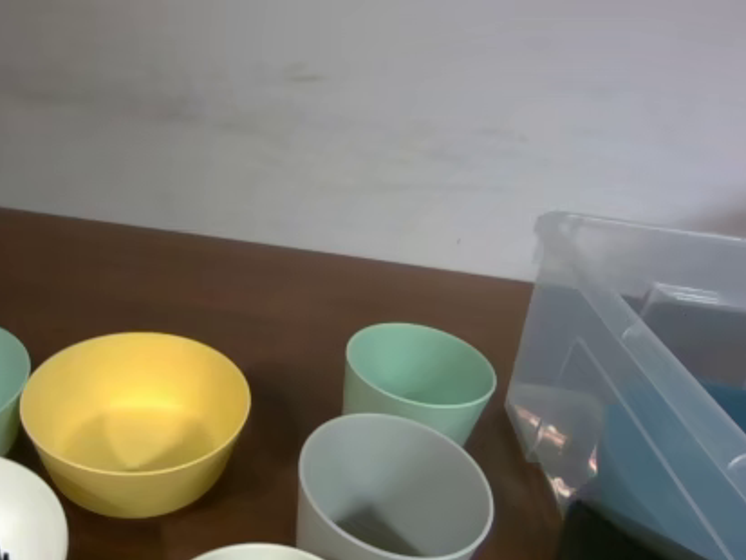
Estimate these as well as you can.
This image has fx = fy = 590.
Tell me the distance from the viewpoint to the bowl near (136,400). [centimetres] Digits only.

36.9

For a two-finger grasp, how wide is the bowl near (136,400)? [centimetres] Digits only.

11.5

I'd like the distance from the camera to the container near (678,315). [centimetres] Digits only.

39.5

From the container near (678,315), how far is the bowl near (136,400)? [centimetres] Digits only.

36.5

